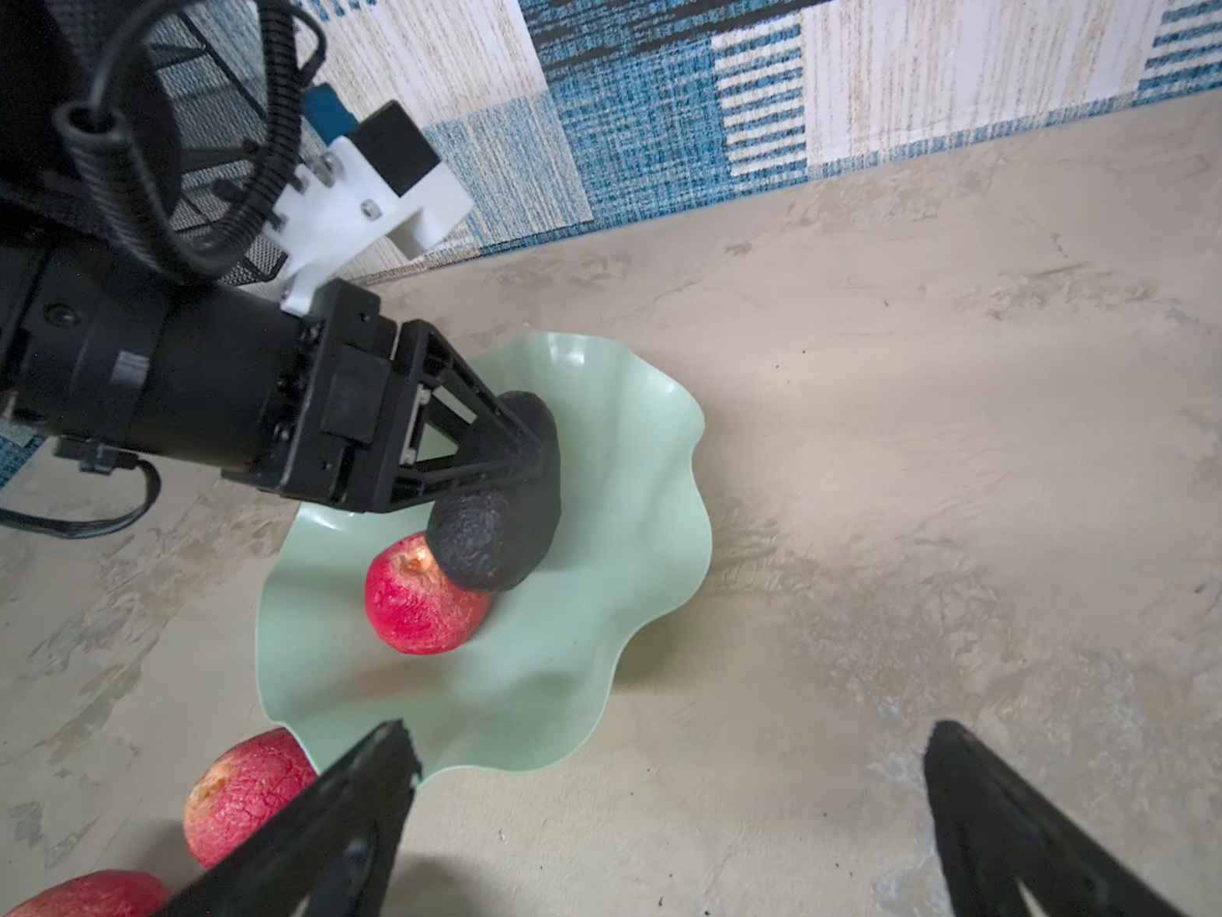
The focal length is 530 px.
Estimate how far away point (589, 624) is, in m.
0.27
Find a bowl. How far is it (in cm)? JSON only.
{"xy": [499, 703], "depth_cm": 24.9}
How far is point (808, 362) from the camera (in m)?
0.33
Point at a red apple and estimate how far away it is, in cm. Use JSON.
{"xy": [426, 616], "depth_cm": 24.8}
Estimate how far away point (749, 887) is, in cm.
19.6
